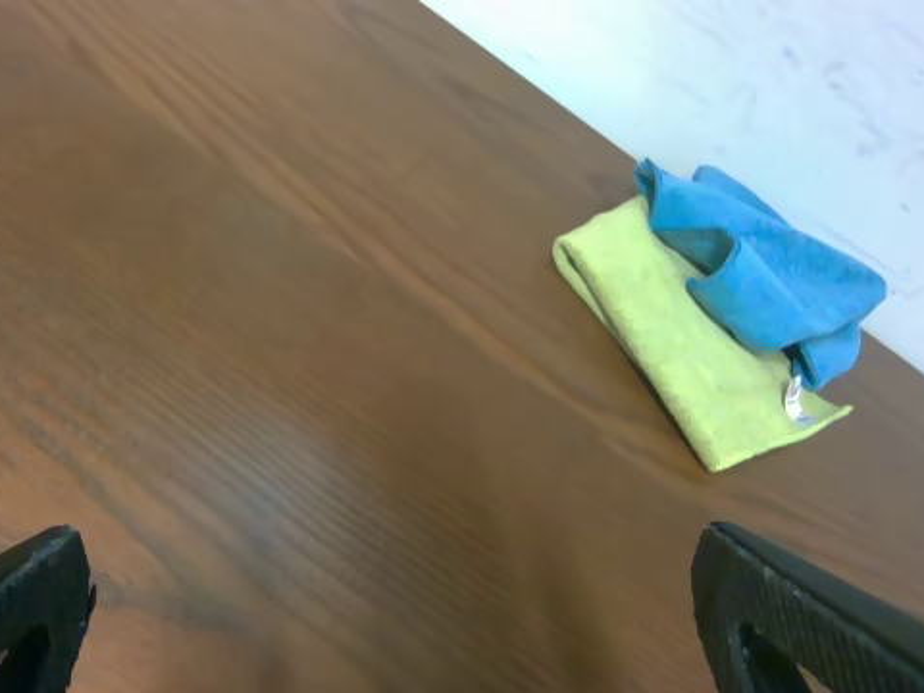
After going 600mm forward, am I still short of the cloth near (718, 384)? No.
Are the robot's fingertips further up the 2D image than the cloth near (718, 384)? No.
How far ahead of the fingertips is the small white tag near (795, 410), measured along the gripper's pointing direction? Measured along the approach axis, the fingertips are short of the small white tag near (795, 410) by 292mm.
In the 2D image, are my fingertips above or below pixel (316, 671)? The fingertips appear above pixel (316, 671) in the 2D image.
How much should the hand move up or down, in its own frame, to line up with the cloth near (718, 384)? The gripper's vertical error to the cloth near (718, 384), expressed in its own frame, is 109mm down.
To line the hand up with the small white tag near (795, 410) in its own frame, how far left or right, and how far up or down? The in-plane displacement from the gripper axis to the small white tag near (795, 410) amounts to 278mm right and 144mm down.
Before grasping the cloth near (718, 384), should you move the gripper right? Yes.
